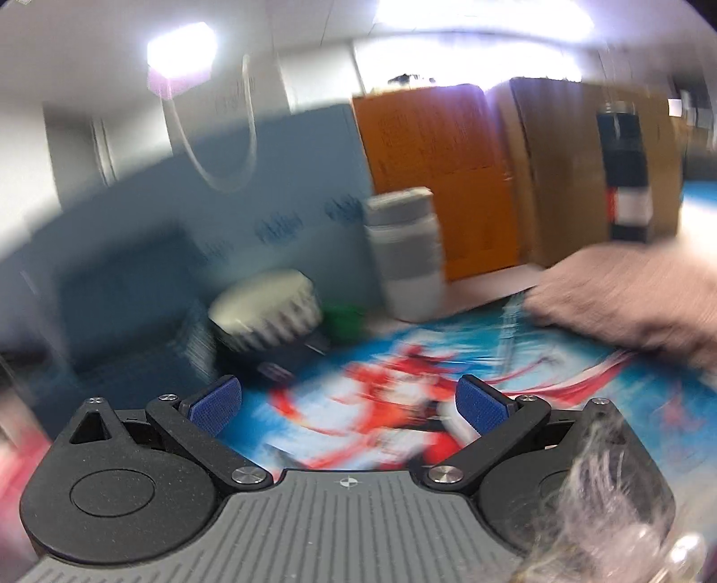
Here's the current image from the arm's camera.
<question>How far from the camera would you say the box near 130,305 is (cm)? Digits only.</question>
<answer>31.9</answer>
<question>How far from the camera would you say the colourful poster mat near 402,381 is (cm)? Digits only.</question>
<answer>28.6</answer>
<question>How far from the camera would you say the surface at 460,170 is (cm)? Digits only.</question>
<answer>42.2</answer>
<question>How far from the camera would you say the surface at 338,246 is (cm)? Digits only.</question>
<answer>40.0</answer>
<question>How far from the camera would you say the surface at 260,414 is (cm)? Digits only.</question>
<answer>28.6</answer>
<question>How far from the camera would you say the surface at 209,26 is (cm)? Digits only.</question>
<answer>203.9</answer>
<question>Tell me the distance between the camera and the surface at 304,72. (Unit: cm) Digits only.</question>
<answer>323.6</answer>
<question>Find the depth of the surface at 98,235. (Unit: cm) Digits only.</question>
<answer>31.7</answer>
